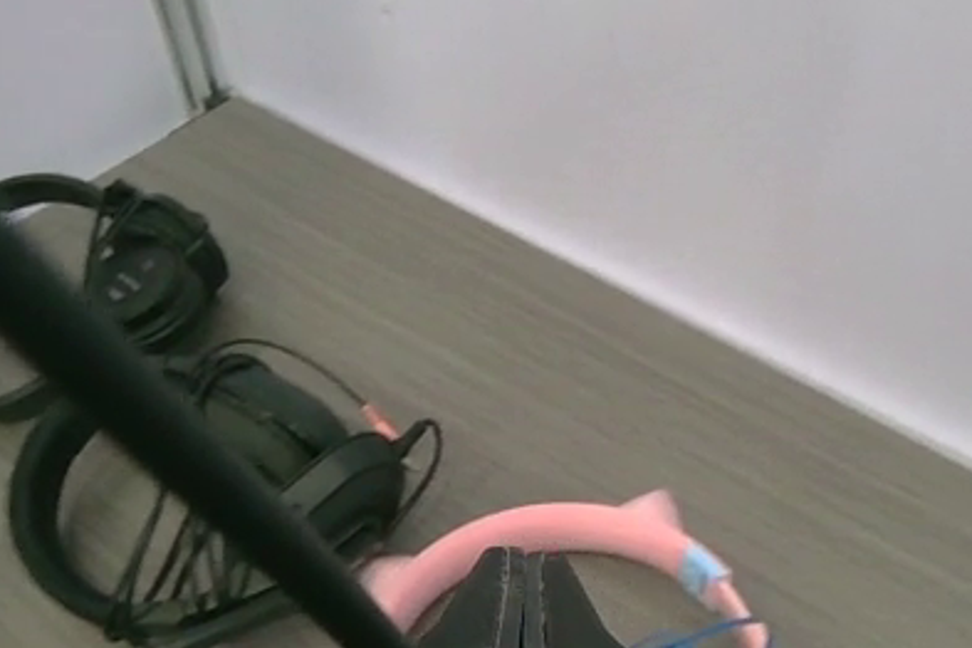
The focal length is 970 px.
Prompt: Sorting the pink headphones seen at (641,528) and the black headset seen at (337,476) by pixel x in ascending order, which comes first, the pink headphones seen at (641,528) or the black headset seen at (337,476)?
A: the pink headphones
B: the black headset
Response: B: the black headset

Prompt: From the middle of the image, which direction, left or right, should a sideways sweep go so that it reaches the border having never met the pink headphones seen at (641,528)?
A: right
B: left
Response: B: left

